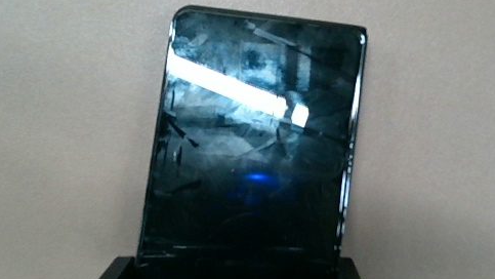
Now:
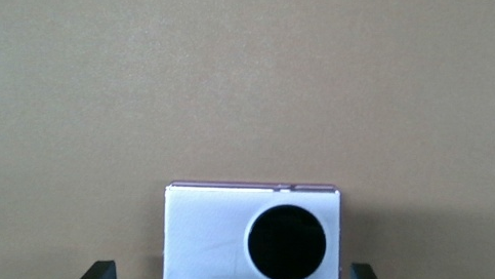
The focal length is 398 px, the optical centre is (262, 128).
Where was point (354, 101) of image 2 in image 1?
[418, 8]
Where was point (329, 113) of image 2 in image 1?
[385, 14]
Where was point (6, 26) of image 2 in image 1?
out of view
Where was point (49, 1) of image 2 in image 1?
out of view
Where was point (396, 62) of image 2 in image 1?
out of view
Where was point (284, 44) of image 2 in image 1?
out of view
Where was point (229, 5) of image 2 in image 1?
out of view
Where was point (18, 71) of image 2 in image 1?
out of view
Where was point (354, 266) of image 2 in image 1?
on the gripper
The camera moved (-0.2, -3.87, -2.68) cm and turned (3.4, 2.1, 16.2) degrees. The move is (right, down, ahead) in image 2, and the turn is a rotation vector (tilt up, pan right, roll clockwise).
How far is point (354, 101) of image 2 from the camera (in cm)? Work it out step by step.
Match in image 1: (418, 8)
Lens distortion: small
With the camera's turn undone = (418, 8) rotated by (-3.4, -2.1, -16.2) degrees = (364, -1)
Parallax in y = -1 - 101 = -102 px
Pixels from centre = -1 - 128 = -129 px
Depth = (focal length * move down - pixels from centre * move ahead) / parallax = (398 * (-3.87) - (-129) * (-2.68)) / (-102) = (-1540.26 - 345.72) / (-102) = -1885.98 / (-102) = 18.5 cm
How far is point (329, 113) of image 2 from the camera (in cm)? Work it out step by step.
Match in image 1: (385, 14)
Lens distortion: small
With the camera's turn undone = (385, 14) rotated by (-3.4, -2.1, -16.2) degrees = (335, 13)
Parallax in y = 13 - 113 = -100 px
Pixels from centre = 13 - 128 = -115 px
Depth = (focal length * move down - pixels from centre * move ahead) / parallax = (398 * (-3.87) - (-115) * (-2.68)) / (-100) = (-1540.26 - 308.2) / (-100) = -1848.46 / (-100) = 18.5 cm
